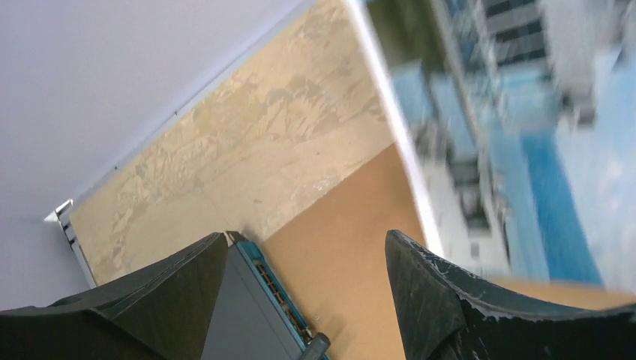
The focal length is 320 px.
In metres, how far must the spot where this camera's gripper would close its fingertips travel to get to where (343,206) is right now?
0.262

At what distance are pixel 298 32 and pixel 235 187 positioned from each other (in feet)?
0.797

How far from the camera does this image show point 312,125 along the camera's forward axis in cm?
43.9

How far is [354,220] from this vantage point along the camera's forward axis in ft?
1.318

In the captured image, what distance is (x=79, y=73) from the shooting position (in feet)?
1.249

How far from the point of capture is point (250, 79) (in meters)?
0.476

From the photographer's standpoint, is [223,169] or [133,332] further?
[223,169]

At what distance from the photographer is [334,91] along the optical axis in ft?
1.441

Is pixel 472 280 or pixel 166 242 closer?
pixel 472 280

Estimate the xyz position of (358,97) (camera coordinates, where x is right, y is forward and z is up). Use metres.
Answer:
(0.048, 0.429, 0.114)

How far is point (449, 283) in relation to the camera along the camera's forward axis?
86mm

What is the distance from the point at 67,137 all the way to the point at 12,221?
0.189 metres

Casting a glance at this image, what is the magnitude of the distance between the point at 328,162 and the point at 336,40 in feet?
0.574

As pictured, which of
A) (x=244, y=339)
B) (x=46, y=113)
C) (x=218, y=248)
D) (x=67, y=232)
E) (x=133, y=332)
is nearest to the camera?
(x=133, y=332)

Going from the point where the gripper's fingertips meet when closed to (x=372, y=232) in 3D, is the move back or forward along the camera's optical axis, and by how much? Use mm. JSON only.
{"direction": "forward", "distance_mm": 245}

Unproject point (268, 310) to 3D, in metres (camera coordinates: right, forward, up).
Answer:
(-0.063, 0.367, -0.146)

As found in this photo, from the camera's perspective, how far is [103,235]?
495mm

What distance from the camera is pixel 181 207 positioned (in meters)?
0.469

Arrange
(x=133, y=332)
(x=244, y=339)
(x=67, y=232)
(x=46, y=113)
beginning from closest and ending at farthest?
(x=133, y=332)
(x=244, y=339)
(x=46, y=113)
(x=67, y=232)

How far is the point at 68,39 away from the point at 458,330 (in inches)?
17.77

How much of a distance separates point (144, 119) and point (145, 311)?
49.4cm

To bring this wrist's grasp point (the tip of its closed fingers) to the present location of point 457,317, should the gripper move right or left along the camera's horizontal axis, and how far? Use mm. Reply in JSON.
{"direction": "right", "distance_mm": 39}

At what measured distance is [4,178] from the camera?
438mm

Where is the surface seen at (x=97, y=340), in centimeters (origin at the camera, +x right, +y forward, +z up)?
(-4.3, 6.0, -3.0)

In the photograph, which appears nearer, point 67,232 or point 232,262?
point 232,262

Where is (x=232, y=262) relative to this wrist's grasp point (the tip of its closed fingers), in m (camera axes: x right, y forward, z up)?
(-0.101, 0.239, -0.071)

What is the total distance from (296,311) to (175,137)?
0.315 metres
